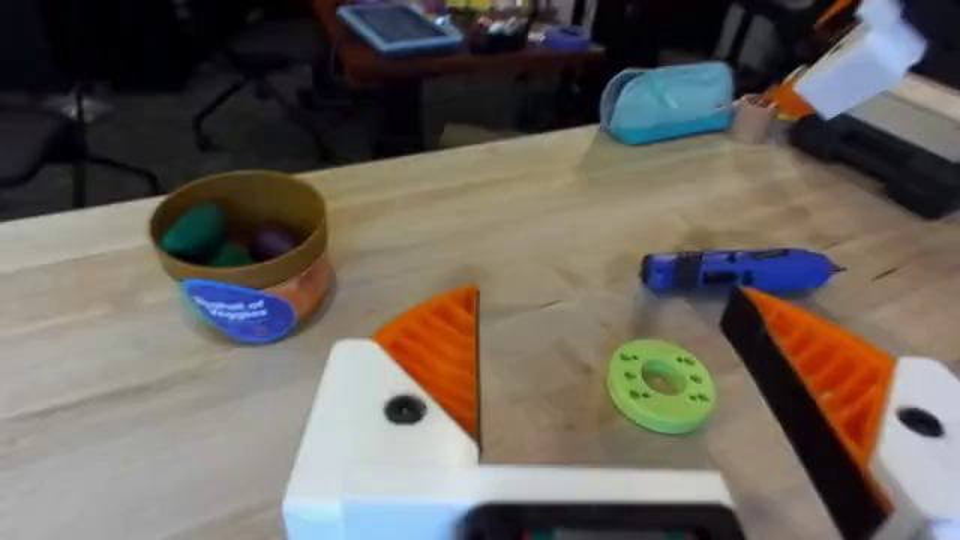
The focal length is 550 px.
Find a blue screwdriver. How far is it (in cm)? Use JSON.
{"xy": [788, 269], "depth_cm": 55.9}
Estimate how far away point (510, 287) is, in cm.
56.7
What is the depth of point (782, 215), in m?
0.715
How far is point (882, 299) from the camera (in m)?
0.604
